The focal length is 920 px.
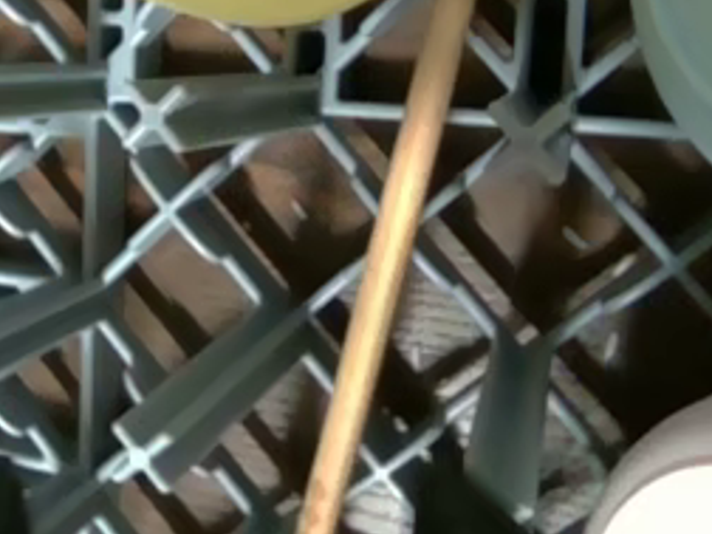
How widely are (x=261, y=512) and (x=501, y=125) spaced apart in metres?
0.107

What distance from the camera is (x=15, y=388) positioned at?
0.237 m

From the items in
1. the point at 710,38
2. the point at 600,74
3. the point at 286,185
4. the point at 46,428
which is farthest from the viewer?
the point at 46,428

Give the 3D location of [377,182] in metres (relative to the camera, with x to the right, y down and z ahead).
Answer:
(0.004, -0.019, 0.205)

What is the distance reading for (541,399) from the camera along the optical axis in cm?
19.0

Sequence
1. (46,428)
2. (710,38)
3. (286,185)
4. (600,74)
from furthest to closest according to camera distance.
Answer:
(46,428) → (286,185) → (600,74) → (710,38)

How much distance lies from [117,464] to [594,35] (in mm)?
152

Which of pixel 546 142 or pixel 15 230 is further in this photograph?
pixel 15 230

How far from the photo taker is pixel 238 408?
176mm

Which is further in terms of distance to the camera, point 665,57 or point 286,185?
point 286,185

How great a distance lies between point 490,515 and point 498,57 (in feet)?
0.422

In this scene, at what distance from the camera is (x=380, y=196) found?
8.07 inches

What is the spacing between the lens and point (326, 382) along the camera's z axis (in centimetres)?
21.5

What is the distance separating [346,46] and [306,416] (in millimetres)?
86

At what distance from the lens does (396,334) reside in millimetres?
216

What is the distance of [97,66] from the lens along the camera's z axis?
21.1 cm

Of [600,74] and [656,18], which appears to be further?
[600,74]

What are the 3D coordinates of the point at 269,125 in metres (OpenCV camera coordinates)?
(-0.017, -0.027, 0.174)

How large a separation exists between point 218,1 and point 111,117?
0.372ft

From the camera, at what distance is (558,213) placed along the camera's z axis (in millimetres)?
200

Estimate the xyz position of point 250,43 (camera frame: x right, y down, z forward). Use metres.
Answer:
(-0.024, -0.050, 0.203)

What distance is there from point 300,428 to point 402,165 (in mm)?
72

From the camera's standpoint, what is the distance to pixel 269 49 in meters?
0.204
